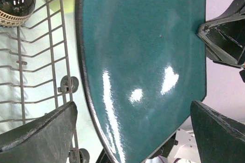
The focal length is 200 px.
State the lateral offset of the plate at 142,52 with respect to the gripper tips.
0.8cm to the right
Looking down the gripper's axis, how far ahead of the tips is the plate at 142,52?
4.0cm
